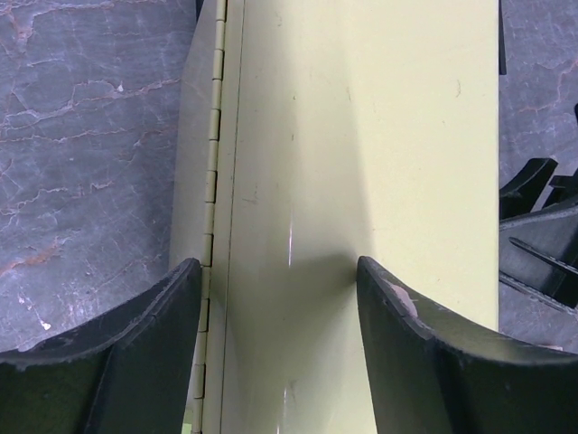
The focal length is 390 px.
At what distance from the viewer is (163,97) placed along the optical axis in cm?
31.6

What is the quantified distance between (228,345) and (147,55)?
0.859 feet

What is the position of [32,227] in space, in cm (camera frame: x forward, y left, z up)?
(27.7, 18.5, -0.8)

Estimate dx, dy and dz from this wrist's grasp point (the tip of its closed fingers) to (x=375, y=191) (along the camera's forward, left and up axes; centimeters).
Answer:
(0.9, -3.9, 2.9)

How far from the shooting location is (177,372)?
108mm

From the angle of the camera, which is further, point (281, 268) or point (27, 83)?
point (27, 83)

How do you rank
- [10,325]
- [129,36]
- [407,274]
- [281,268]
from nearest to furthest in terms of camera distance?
[281,268] → [407,274] → [10,325] → [129,36]

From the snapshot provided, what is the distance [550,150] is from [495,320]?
15.61 inches

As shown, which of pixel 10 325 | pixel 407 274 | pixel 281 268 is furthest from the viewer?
pixel 10 325

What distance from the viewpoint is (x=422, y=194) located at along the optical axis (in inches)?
6.75

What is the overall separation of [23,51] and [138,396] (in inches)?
11.96

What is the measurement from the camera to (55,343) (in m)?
0.075

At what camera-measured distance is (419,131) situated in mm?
172

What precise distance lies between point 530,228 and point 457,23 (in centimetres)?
13.0

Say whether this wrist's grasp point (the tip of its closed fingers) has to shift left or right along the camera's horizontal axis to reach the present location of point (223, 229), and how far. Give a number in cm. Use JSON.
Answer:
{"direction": "left", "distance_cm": 2.1}

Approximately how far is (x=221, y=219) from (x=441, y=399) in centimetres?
10.0

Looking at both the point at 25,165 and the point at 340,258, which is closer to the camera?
the point at 340,258

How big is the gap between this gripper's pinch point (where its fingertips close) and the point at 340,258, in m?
0.024

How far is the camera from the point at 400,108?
0.550 feet

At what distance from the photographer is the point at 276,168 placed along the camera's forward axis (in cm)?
14.2

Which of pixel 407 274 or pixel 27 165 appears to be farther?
pixel 27 165

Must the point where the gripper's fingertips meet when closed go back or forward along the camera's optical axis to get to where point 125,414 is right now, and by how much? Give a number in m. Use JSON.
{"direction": "back", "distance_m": 0.076}

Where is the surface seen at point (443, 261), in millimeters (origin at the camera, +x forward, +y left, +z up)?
(177, -70, -20)

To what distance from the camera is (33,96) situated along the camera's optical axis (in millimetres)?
282

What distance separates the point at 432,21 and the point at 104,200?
0.819ft

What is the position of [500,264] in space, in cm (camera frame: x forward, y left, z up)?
(23.9, -12.9, -2.9)

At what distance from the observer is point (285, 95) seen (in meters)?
0.144
